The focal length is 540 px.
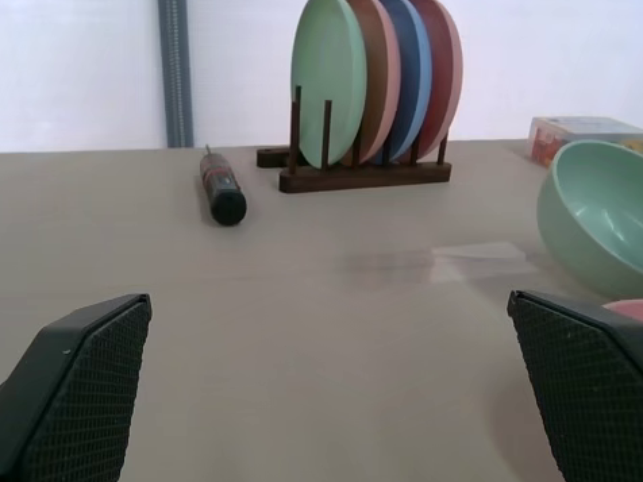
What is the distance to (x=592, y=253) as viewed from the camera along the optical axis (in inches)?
13.58

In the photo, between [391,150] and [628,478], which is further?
[391,150]

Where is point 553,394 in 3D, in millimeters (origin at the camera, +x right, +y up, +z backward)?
(39, -26, -90)

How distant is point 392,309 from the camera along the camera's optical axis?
1.253 ft

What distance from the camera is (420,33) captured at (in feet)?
1.824

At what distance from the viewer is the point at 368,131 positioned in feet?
1.962

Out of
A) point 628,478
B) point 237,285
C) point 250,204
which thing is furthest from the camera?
point 250,204

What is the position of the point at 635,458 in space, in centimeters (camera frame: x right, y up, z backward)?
(4.0, -2.8, -7.0)

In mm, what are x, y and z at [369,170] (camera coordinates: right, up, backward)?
(55, 81, -627)

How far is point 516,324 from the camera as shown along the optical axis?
10.7 cm

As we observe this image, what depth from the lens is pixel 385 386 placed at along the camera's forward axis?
298mm

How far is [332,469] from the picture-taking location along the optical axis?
0.240 m

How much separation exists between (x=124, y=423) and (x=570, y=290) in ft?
1.305

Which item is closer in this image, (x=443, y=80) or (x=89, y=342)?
(x=89, y=342)

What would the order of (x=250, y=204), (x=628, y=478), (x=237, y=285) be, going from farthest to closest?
(x=250, y=204)
(x=237, y=285)
(x=628, y=478)

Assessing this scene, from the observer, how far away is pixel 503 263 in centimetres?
45.8

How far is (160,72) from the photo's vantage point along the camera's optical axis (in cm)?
87.1

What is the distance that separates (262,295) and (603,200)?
0.900 feet

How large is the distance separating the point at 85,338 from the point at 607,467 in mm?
76

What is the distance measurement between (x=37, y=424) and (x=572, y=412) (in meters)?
0.076

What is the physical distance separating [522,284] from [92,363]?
40.0cm

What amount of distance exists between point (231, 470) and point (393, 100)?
43.4cm

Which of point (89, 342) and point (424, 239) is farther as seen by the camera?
point (424, 239)
